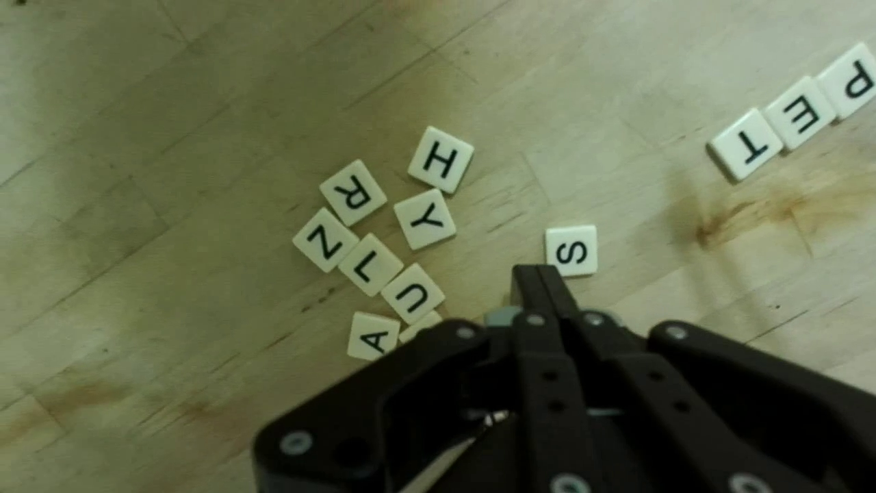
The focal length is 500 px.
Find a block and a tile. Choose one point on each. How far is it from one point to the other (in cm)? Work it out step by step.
Block: at (442, 156), depth ≈ 18.1 cm
Tile: at (351, 190), depth ≈ 18.4 cm
Offset across the image ≈ 3.5 cm
Depth offset = 18.4 - 18.1 = 0.3 cm
Straight-line distance = √(offset across the image² + depth offset²) = √(3.5² + 0.3²) = 3.5 cm
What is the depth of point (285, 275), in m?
0.198
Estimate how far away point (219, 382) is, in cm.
21.2
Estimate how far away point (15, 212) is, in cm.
19.5
